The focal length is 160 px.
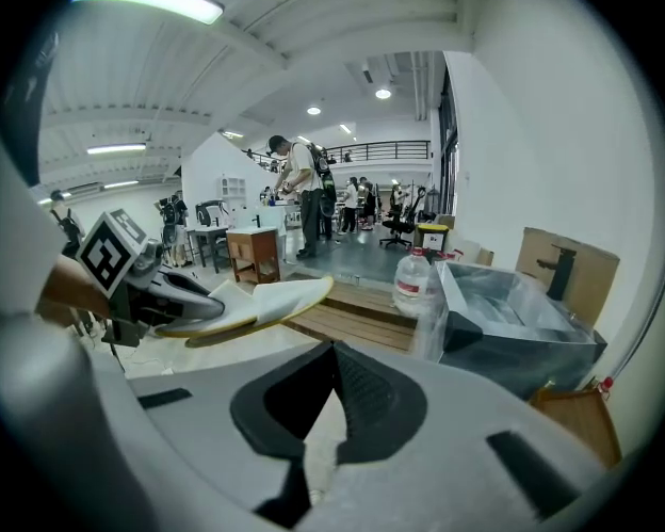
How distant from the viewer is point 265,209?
2067 millimetres

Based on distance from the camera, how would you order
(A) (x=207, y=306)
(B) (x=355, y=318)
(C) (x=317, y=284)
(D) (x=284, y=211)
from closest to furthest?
(A) (x=207, y=306), (C) (x=317, y=284), (B) (x=355, y=318), (D) (x=284, y=211)

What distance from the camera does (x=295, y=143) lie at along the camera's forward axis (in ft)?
5.388

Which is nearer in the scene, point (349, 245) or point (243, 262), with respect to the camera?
point (243, 262)

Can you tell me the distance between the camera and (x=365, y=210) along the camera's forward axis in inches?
190.86

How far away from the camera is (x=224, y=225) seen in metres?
2.753

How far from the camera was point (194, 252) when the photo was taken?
3.200 m

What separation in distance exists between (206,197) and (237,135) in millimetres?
2961

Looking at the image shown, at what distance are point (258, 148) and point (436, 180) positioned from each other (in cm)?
691.2

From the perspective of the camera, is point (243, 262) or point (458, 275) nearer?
point (458, 275)

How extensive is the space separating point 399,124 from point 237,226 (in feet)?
23.285

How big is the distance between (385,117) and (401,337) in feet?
25.306

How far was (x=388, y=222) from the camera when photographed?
294.5 centimetres

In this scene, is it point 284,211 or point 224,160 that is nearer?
point 284,211

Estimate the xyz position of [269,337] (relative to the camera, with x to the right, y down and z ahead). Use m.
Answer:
(-0.543, 0.614, 1.271)

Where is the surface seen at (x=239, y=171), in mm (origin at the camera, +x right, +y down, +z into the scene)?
(-3405, -3458, 4909)

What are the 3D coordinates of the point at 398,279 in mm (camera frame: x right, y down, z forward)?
(548, 117, 1294)

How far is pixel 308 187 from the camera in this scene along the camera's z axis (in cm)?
188.5

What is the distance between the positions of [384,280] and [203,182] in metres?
5.633

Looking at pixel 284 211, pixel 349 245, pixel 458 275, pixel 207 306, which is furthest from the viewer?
pixel 349 245

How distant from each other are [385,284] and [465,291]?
3.289 feet

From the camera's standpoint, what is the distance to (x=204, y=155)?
138.52 inches

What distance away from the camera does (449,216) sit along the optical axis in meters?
2.353
